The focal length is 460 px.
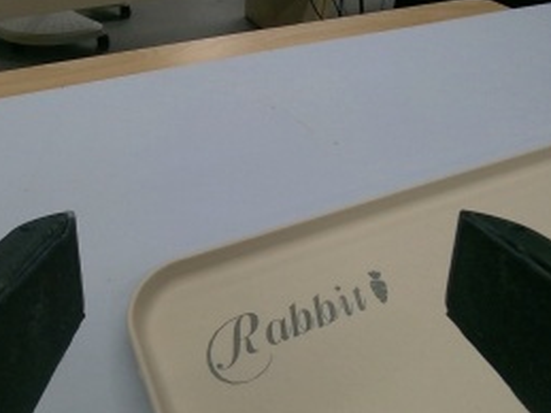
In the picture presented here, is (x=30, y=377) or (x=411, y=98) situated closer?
(x=30, y=377)

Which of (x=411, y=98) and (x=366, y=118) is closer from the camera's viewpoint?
(x=366, y=118)

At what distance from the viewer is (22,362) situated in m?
0.069

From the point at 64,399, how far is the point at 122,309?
0.049m

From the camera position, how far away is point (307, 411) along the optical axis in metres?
0.193

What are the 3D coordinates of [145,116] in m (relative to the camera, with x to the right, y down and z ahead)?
(-0.102, -0.071, 0.352)

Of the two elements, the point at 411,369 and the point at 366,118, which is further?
the point at 366,118

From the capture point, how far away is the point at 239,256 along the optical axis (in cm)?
24.7

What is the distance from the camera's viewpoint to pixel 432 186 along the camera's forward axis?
0.300m

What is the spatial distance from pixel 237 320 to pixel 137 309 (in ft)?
0.157

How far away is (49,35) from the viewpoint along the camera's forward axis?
1.606m

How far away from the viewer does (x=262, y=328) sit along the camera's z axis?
0.719 ft

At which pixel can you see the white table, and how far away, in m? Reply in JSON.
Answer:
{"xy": [192, 145], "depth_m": 0.326}

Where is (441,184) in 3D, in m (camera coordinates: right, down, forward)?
(0.102, -0.014, 0.303)

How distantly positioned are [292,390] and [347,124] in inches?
8.80

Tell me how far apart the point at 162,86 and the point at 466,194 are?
25.0 centimetres

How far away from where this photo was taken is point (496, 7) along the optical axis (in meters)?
0.653

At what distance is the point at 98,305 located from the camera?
0.722ft

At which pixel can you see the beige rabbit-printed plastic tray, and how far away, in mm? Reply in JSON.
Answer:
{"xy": [424, 377], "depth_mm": 211}
